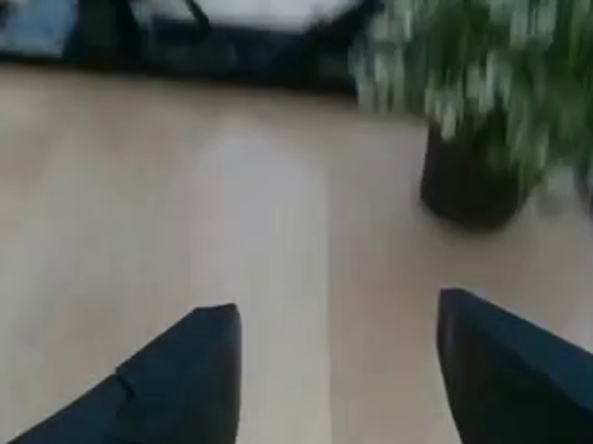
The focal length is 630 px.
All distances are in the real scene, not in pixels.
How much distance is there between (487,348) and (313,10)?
54.1cm

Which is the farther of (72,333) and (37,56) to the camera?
(37,56)

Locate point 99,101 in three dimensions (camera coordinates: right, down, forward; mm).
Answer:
(-149, -91, 463)

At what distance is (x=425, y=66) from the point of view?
0.31 metres

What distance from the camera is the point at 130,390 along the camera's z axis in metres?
0.07

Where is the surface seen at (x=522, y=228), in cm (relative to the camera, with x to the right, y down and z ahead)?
(15.0, 0.4, 42.2)

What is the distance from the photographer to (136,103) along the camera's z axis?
0.47 m

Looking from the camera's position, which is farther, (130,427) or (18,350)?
(18,350)

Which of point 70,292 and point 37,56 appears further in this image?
point 37,56

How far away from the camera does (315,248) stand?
392mm

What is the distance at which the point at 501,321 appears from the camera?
0.09 meters

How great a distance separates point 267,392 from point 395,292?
0.10 m

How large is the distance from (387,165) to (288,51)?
115 mm

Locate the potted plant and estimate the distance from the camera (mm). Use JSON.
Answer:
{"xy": [561, 26], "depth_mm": 260}

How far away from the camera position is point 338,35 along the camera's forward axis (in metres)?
0.46

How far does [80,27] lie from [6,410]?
30.1cm

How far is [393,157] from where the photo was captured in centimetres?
45.8

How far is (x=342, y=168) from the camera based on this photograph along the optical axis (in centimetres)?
44.4
